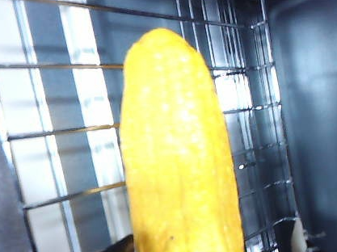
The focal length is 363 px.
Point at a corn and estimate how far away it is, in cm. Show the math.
Position in the image: (183, 208)
Opposite edges: (129, 203), (236, 191)
Size in the image = sqrt((236 - 129)^2 + (203 - 191)^2) = 108 px
Real size ≈ 4.0 cm
Depth = focal length * real size / size in the image = 363 * 4.0 / 108 = 13.4 cm
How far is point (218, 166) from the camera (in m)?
0.132
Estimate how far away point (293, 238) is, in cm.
14.5
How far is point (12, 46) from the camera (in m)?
0.176
